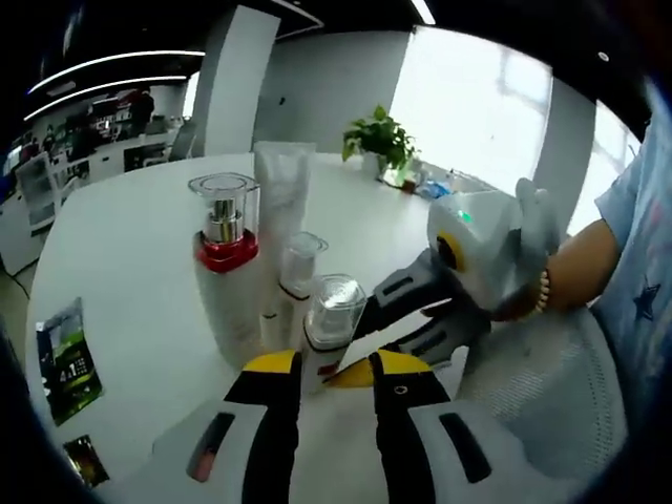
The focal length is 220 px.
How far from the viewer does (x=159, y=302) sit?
0.198 metres

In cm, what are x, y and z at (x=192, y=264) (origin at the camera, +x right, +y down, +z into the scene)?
(-21.4, 1.7, 27.3)

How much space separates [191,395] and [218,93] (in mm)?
2928

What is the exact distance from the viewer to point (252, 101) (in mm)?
2242

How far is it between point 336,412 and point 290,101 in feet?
11.554

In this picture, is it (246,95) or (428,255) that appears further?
(246,95)

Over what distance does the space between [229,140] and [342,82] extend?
162.4 centimetres

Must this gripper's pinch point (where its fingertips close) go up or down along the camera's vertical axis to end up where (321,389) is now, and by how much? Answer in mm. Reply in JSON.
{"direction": "down", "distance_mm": 76}

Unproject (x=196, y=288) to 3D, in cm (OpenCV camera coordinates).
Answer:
(-18.2, 4.6, 23.9)

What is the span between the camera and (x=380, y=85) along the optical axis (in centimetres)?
206.4

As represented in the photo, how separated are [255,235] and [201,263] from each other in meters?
0.040

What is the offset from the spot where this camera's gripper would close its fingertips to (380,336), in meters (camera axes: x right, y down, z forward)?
(0.051, 0.050, 0.125)

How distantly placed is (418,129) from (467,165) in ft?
2.175

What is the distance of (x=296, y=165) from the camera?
0.147 m

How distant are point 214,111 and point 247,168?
2099 millimetres

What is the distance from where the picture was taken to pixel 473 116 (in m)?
1.696

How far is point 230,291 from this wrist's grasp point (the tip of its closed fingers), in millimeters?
72

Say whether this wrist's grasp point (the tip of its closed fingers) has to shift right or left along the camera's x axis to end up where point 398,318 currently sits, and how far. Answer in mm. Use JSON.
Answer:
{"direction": "right", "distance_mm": 52}

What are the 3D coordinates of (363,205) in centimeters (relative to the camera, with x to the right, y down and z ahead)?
(7.2, -14.0, 65.5)

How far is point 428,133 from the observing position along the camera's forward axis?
80.01 inches

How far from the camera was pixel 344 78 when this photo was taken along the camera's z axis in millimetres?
2214

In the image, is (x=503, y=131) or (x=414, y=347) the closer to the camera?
(x=414, y=347)

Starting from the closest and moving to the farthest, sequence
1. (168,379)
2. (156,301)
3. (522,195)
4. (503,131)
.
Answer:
1. (522,195)
2. (168,379)
3. (156,301)
4. (503,131)

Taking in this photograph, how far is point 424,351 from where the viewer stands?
0.434 ft

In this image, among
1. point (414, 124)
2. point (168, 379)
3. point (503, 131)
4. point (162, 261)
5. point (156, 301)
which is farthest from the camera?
point (414, 124)

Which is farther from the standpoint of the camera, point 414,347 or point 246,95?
point 246,95

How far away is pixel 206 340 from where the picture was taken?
0.184 metres
